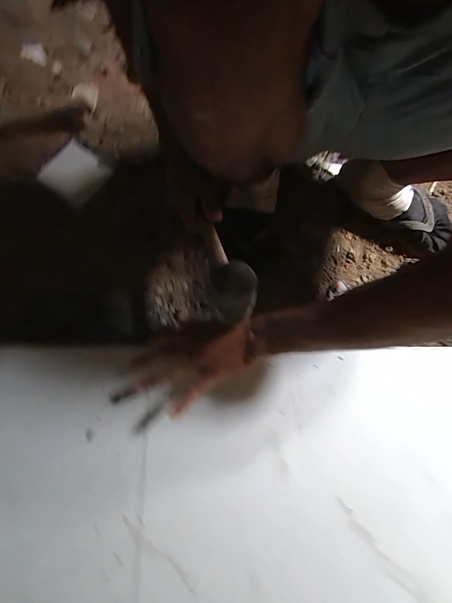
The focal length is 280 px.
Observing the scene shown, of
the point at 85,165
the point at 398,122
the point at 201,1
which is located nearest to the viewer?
the point at 398,122

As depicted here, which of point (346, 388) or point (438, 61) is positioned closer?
point (438, 61)

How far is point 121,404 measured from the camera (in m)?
0.42

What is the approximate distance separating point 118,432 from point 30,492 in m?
0.14

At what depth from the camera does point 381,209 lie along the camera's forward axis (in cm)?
53.5

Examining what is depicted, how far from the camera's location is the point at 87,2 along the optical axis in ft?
2.33

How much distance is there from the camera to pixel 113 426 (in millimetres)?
413

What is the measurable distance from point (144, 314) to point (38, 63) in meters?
0.65

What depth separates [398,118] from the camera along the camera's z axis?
1.106 ft

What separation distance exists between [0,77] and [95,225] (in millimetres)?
429

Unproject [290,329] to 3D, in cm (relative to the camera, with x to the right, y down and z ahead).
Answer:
(8.1, 3.5, 35.3)

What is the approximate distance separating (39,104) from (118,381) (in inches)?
24.64

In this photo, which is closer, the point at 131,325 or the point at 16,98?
the point at 131,325

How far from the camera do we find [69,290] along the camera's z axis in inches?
19.64

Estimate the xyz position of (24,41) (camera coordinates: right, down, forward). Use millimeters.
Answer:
(-468, -604, 659)

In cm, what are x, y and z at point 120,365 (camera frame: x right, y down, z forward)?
(-16.2, 9.9, 43.5)

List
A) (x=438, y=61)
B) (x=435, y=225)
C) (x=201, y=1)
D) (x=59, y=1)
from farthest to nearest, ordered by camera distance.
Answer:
(x=59, y=1) → (x=435, y=225) → (x=201, y=1) → (x=438, y=61)

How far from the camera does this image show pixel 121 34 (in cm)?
37.0

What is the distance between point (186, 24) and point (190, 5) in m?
0.03

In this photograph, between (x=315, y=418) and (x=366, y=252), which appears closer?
(x=315, y=418)

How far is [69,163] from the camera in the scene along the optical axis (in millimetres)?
590

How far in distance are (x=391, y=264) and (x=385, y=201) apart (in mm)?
124

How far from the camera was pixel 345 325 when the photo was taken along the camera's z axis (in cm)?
30.0
